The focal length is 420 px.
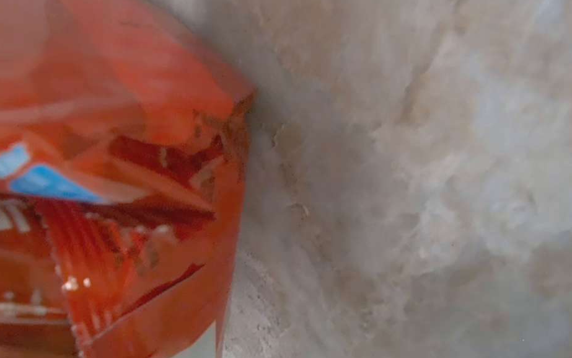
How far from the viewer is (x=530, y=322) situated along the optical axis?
0.078 meters

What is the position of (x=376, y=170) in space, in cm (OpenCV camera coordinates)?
(1.9, -0.2, 9.1)

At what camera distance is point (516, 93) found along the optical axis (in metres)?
0.068

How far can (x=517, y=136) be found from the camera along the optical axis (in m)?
0.070

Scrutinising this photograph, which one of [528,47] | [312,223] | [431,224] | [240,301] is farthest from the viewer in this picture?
[240,301]

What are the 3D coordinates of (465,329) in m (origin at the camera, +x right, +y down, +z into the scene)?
(0.037, 0.029, 0.088)

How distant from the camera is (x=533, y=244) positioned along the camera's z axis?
7.3 centimetres

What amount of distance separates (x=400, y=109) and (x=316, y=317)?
0.217ft

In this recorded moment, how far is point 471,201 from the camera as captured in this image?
7.8 centimetres

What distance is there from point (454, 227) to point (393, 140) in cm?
1.9

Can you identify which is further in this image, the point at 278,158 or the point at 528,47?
the point at 278,158

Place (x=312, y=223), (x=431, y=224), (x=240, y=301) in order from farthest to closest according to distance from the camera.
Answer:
1. (x=240, y=301)
2. (x=312, y=223)
3. (x=431, y=224)

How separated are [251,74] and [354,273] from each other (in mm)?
55

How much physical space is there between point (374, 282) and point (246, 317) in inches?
2.68

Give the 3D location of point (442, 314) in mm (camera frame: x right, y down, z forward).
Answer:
(33, 27, 91)

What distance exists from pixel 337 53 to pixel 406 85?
0.054 feet

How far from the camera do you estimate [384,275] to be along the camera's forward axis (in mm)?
99

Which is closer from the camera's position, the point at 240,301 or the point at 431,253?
the point at 431,253

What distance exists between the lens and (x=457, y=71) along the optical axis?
7.3 cm

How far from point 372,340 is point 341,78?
63 mm

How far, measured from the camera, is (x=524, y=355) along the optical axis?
8.1 centimetres

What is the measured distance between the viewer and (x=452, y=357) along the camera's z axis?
0.093 metres
